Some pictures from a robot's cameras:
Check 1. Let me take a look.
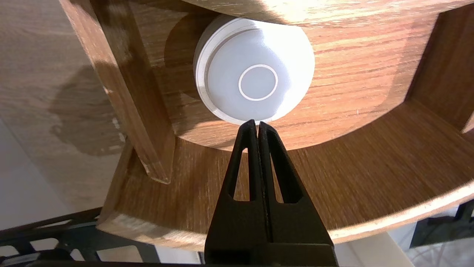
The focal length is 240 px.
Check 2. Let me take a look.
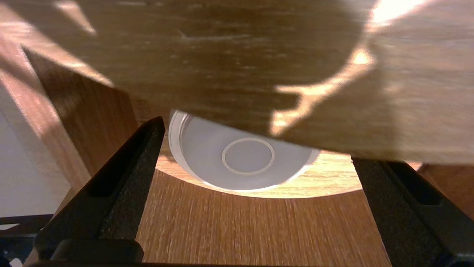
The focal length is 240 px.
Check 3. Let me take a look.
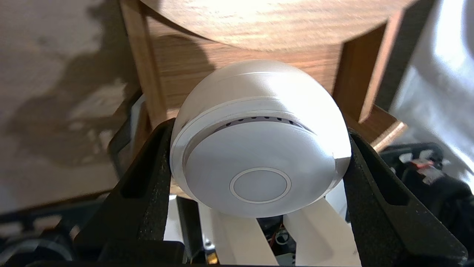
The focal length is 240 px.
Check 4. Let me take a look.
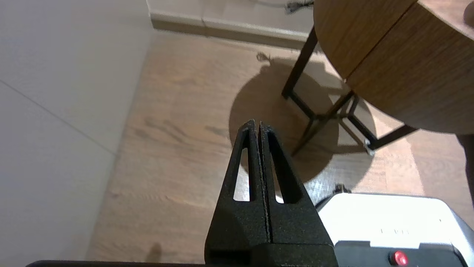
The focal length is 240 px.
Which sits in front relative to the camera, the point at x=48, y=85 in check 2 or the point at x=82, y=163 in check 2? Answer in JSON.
{"value": "point at x=48, y=85 in check 2"}

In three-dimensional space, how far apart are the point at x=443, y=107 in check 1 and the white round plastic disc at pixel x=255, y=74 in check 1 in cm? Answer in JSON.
{"value_cm": 18.2}

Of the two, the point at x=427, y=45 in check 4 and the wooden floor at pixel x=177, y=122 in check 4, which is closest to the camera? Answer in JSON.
{"value": "point at x=427, y=45 in check 4"}

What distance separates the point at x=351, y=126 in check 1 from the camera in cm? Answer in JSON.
{"value_cm": 26.2}

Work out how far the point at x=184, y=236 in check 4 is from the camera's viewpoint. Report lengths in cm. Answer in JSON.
{"value_cm": 70.8}

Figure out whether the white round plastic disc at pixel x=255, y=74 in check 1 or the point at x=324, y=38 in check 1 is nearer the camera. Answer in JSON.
{"value": "white round plastic disc at pixel x=255, y=74 in check 1"}

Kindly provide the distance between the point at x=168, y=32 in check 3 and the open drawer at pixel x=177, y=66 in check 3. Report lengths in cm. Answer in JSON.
{"value_cm": 3.9}

